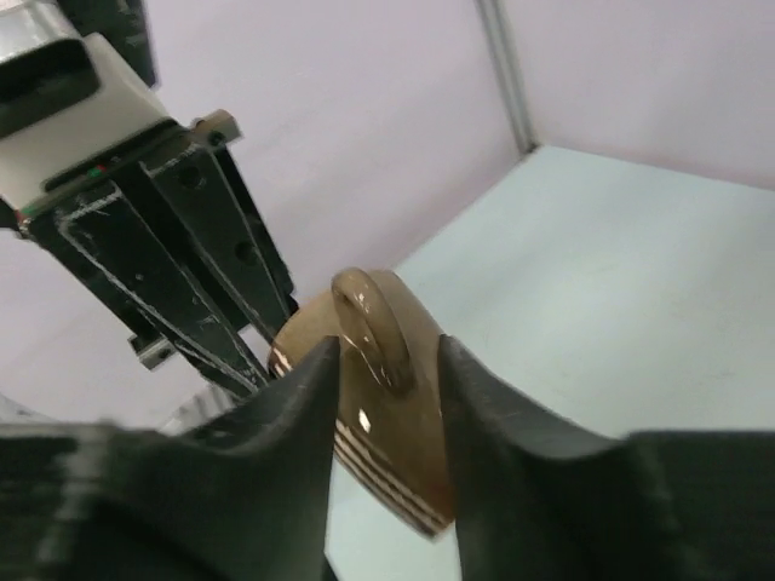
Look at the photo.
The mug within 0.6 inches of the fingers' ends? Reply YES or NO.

NO

